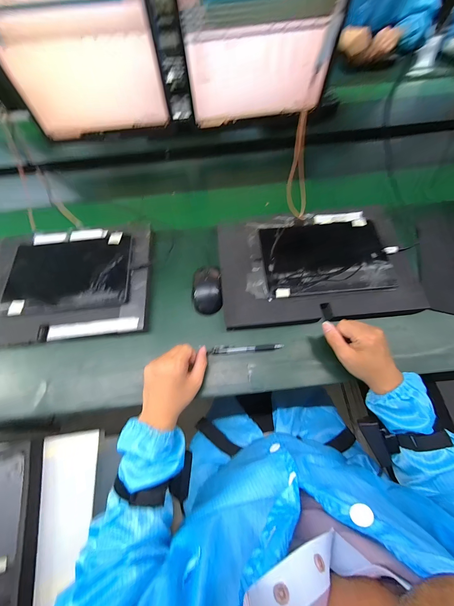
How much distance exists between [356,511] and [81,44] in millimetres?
917

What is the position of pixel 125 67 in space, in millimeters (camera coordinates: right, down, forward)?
(-236, -545, 541)

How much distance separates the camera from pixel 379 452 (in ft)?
1.25

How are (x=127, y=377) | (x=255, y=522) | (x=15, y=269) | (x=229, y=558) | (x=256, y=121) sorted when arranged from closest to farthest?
(x=229, y=558), (x=255, y=522), (x=127, y=377), (x=15, y=269), (x=256, y=121)

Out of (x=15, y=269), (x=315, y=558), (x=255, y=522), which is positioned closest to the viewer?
(x=315, y=558)

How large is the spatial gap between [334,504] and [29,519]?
1.761 feet

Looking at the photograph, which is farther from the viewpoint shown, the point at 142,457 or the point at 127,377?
the point at 127,377

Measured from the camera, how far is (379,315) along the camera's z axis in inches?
16.34

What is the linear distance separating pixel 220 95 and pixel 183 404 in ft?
2.40

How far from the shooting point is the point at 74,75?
21.46 inches

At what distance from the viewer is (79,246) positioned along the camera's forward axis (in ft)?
1.67

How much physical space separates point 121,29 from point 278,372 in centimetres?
77.3

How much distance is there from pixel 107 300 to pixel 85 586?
1.272 feet

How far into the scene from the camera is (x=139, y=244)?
1.674 ft

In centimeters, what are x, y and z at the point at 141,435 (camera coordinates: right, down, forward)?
(-12.7, 19.7, 34.8)

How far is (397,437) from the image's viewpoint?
1.222 feet

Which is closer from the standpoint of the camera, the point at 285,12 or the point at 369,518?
the point at 369,518

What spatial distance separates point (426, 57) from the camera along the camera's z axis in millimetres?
991

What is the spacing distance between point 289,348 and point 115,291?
1.184 ft

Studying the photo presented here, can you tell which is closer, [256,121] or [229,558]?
[229,558]

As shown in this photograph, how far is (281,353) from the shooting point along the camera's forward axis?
17.15 inches

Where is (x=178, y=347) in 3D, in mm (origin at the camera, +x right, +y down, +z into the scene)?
(-85, 78, 406)

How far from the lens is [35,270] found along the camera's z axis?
0.49 meters
